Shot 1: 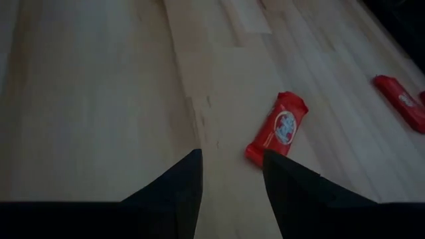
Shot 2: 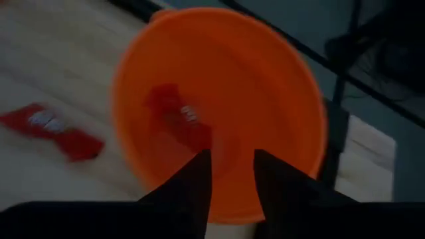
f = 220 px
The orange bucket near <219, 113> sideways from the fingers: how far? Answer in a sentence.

The horizontal offset in the image from the tool tip to the orange bucket near <219, 113> is 0.6 cm to the left.

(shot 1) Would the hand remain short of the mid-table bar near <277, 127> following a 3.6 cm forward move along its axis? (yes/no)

yes

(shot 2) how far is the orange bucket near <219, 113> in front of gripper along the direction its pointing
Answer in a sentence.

Along the gripper's pointing direction, the orange bucket near <219, 113> lies ahead of the fingertips by 11.8 cm.

